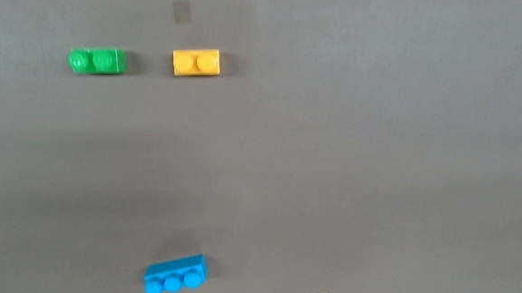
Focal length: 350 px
(1) What's smaller in real life, the glossy green stud brick at (87, 61) or the blue brick at (170, 276)?
Solution: The glossy green stud brick.
(2) To put the glossy green stud brick at (87, 61) where the blue brick at (170, 276) is, should it go right or left in the photo?
Solution: Right.
(3) Taking the glossy green stud brick at (87, 61) as the fixed target, in which direction, right or left, must the yellow block at (190, 63) travel within the frame?
Solution: Left.
(4) Does the yellow block at (190, 63) measure over 2.7 inches across? Reply YES or NO.
Solution: NO.
